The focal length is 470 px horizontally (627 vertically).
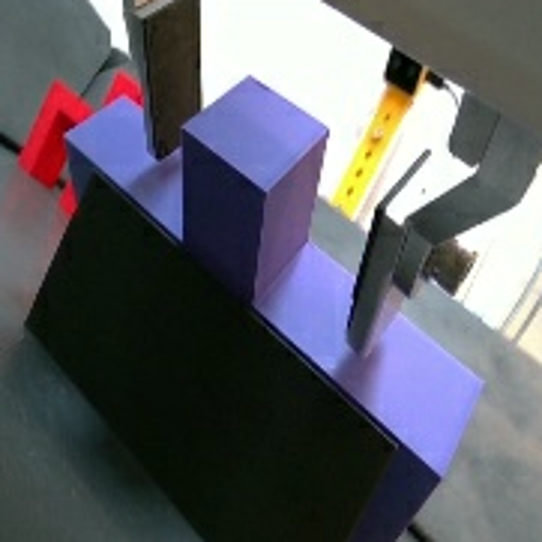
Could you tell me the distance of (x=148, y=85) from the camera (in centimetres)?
14.5

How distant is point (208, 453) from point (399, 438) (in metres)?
0.054

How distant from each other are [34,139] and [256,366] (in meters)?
0.358

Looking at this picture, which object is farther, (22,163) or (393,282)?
(22,163)

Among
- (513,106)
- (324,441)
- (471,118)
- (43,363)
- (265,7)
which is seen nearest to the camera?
(513,106)

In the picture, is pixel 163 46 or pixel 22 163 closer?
pixel 163 46

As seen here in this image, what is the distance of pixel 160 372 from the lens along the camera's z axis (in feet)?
0.469

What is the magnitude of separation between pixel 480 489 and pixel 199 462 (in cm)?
29.0

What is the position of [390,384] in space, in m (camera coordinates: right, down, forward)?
(0.034, 0.024, 0.134)

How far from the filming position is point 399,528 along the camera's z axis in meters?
0.144

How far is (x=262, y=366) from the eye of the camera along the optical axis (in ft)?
0.440

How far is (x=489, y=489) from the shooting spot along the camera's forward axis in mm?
354

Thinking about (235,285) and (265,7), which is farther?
(265,7)

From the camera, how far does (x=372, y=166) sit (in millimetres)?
564

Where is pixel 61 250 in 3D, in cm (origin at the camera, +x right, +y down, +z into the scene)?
(-7.4, -0.6, 16.0)

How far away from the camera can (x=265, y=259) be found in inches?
5.33

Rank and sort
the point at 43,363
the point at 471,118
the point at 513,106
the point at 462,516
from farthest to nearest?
the point at 462,516
the point at 43,363
the point at 471,118
the point at 513,106

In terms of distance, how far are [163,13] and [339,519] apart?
0.384 ft

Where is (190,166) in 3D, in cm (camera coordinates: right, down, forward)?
(-2.3, -2.2, 13.3)

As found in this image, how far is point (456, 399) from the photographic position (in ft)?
0.441

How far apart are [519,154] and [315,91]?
1219 millimetres

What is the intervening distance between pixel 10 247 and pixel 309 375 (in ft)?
0.542

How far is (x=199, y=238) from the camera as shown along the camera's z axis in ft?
0.472
